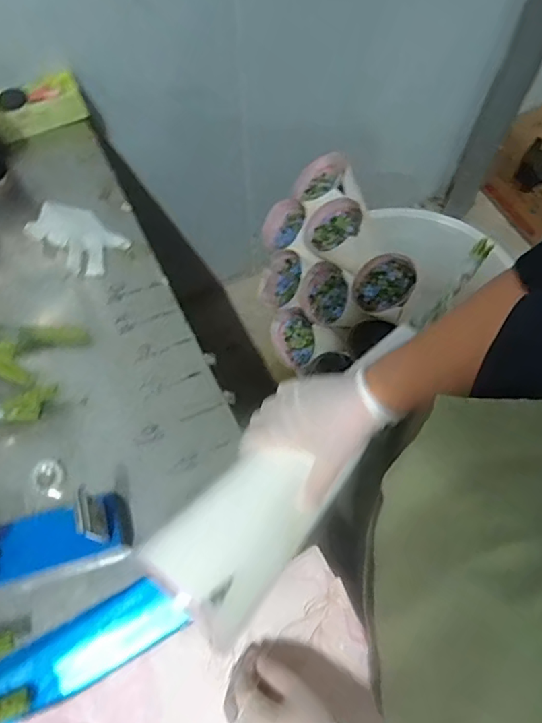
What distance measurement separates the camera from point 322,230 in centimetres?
99.2

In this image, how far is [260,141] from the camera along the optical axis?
3.948 feet

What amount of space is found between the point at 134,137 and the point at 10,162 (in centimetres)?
34.0

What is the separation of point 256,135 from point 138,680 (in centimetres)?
107.5

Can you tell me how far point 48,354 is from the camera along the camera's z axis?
657mm

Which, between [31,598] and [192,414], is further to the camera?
[192,414]

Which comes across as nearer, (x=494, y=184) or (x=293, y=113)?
(x=293, y=113)

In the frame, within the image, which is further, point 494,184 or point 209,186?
point 494,184

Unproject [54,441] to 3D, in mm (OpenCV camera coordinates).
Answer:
(-255, 94, 617)

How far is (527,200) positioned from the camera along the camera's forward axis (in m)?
1.395

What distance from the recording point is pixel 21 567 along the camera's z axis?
0.532 m

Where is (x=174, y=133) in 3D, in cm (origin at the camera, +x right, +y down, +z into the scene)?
(-20.5, -48.2, 110.5)

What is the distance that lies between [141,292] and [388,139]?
845 mm

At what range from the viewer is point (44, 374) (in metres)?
0.649

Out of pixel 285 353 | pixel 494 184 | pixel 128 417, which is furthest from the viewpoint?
pixel 494 184

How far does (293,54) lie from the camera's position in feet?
3.500

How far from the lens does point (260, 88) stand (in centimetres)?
110.5

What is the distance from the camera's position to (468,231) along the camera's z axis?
114.3cm

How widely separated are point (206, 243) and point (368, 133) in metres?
0.475

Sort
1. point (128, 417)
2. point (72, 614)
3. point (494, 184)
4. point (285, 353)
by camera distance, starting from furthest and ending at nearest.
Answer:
point (494, 184)
point (285, 353)
point (128, 417)
point (72, 614)

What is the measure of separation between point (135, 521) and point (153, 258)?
0.358 metres

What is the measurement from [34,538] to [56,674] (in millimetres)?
129

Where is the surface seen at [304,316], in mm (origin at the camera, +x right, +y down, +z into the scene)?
(63, -85, 985)
